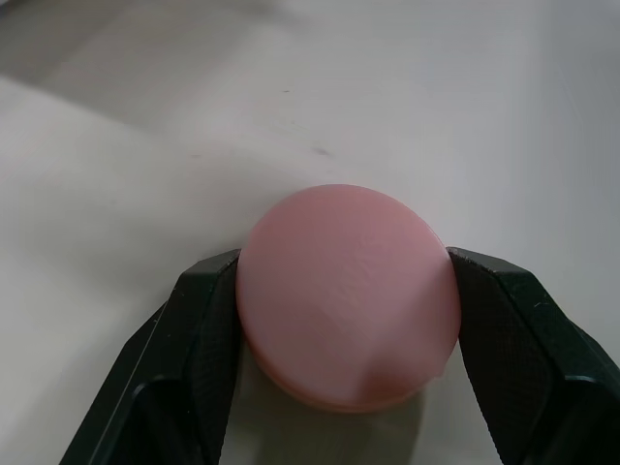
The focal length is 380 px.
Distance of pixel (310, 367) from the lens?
7.6 cm.
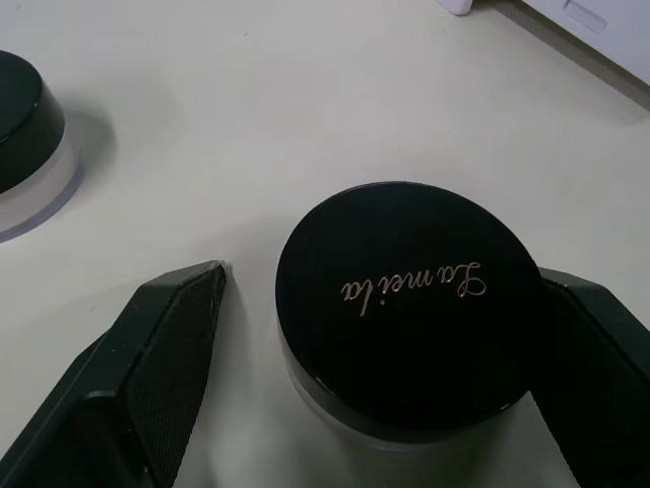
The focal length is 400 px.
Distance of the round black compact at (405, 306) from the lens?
7.1 cm.
